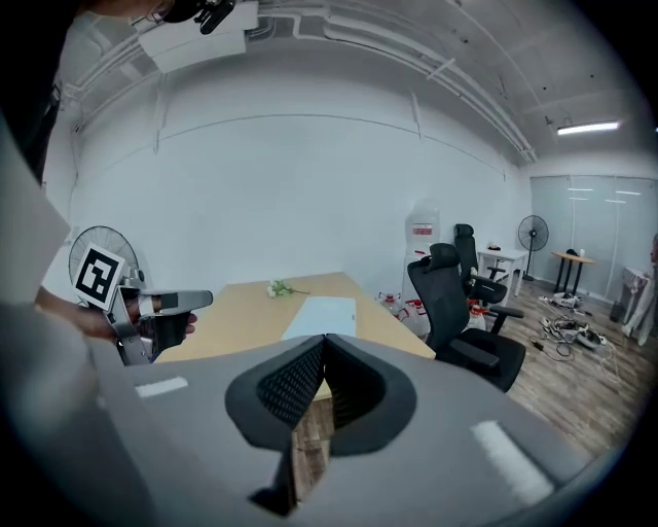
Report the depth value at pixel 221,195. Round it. Seen from the camera, pixel 221,195 lies at a depth of 4 feet.
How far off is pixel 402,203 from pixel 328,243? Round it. The straight-line distance between pixel 328,243 and pixel 402,203 is 3 feet.
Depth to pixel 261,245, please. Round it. Pixel 261,245 has a depth from the camera of 4 feet.
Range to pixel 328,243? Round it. From the viewpoint of this photo, pixel 328,243 is 5 feet away.
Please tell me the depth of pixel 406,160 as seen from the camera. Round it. The camera sees pixel 406,160 at a depth of 5 feet.
